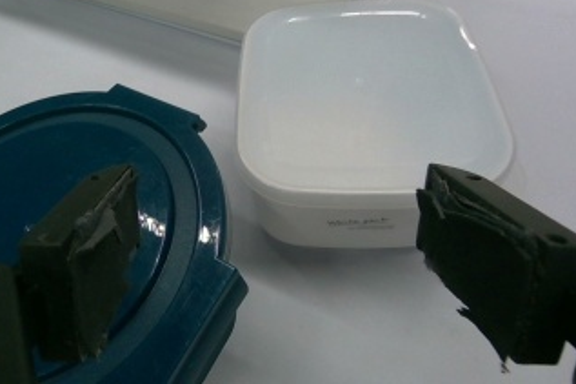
To grasp the white container at (369, 104), the gripper must open about 0.110 metres.
Looking through the camera, the white container at (369, 104) is about 0.177 metres away.
